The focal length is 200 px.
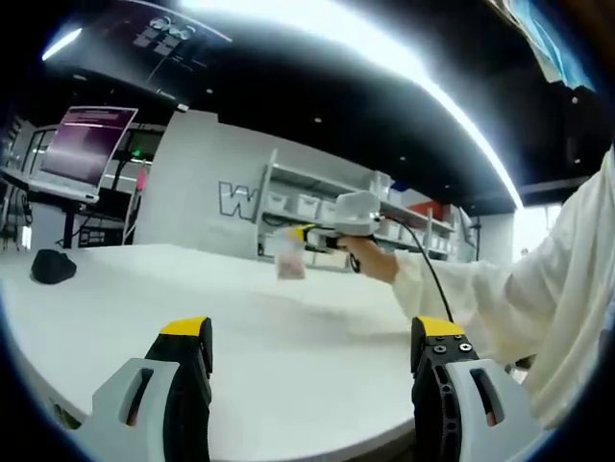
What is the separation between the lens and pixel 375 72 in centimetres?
193.4

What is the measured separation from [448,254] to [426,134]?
3463mm

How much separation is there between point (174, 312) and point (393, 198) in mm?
4212

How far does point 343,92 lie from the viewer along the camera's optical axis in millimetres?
2409

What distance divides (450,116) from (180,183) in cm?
440.6

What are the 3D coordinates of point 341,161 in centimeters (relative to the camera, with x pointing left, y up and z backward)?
(-63.5, 147.3, -400.3)

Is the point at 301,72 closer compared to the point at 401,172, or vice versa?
the point at 301,72

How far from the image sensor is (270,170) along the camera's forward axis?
2882 millimetres

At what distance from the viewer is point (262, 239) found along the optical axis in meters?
3.123

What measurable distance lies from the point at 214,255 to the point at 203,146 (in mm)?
2787

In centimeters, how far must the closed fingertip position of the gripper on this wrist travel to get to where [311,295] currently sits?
44.3

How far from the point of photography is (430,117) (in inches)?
95.12

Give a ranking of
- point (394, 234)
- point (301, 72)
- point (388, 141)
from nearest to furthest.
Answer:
point (301, 72), point (388, 141), point (394, 234)

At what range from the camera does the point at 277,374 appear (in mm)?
146

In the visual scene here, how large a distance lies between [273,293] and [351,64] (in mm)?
2744

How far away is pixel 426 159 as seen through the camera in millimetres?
3429

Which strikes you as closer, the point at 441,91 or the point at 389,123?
the point at 441,91

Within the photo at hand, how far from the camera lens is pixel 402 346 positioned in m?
0.241

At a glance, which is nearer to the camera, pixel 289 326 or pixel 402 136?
pixel 289 326

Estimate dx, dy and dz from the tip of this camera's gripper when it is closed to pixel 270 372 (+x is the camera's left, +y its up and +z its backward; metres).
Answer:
(0.033, -0.074, -0.022)

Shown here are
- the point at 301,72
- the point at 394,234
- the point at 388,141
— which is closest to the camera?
the point at 301,72

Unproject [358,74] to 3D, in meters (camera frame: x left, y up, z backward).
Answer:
(-0.633, 2.078, -2.031)

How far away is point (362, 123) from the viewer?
2.968 m

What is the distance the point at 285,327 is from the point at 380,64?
2.844 m

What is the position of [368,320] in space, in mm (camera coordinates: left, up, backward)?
(-115, -174, -367)

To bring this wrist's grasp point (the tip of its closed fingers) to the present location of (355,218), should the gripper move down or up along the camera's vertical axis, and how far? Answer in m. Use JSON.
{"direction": "up", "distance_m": 0.073}

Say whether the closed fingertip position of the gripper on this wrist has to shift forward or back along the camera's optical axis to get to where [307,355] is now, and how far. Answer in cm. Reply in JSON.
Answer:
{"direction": "forward", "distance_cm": 7.0}
